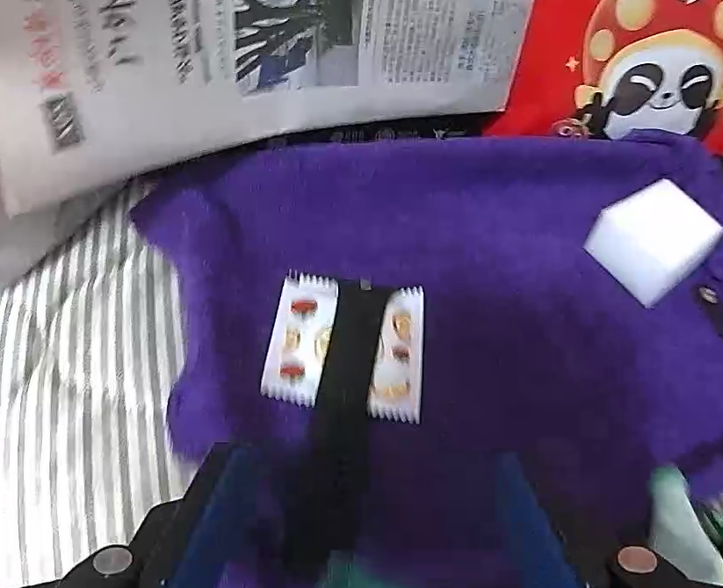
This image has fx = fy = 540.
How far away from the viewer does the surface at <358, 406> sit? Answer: 0.213 meters
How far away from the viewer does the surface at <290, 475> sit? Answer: 0.186 meters
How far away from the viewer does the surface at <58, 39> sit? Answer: 0.165 meters
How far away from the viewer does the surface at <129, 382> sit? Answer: 0.217 meters
